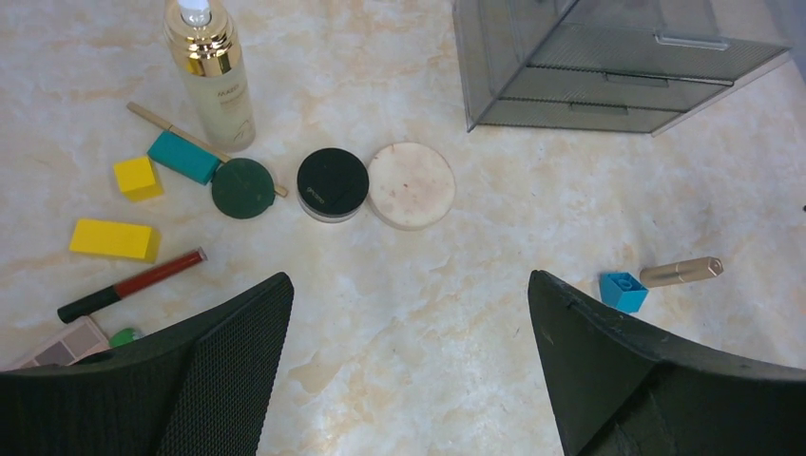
Query: Suppose a haze effect is added that grows stronger toward the top of the picture; which of the tan tube or the dark green disc at (242, 188) looks hazier?
[1] the dark green disc
[2] the tan tube
Result: [1]
Query: Suppose the image is a map with north at the top. Is the longer yellow block at (114, 240) north of the pinkish palette?
[1] yes
[2] no
Result: [1]
Query: Hauling the small blue cube at (623, 292) over to the dark green disc at (242, 188), which side of the small blue cube at (623, 292) is the leading side, left or right?
[1] right
[2] left
Result: [2]
Query: If you swept your gaze across the photo from one side edge to the other, which edge, right or left, should you start from to reach the pinkish palette as early as possible?
[1] left
[2] right
Result: [1]
Query: Do you agree or disagree: the gripper isn't to the left of the tan tube in the wrist camera image.
[1] disagree
[2] agree
Result: [1]
Query: From the camera's perspective, if the gripper moves sideways to knock the teal block at (183, 157) aside, is the gripper side farthest from the teal block at (183, 157) its right or left?
[1] left
[2] right
Result: [2]
